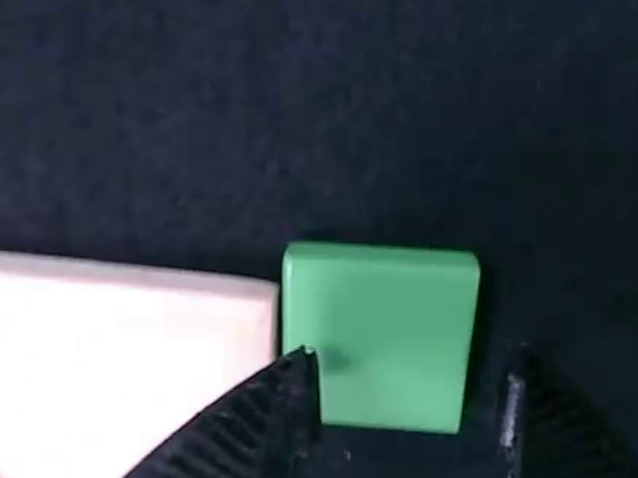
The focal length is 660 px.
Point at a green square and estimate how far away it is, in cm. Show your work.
Position in the image: (384, 314)
Endpoints: (284, 330), (469, 343)
Size in the image = sqrt((469 - 284)^2 + (343 - 330)^2) = 185 px
Physical size ≈ 3.6 cm
Distance = focal length * physical size / size in the image = 660 * 3.6 / 185 = 12.8 cm
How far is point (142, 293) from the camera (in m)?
0.13
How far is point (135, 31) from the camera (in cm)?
11.3
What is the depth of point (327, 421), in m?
0.14
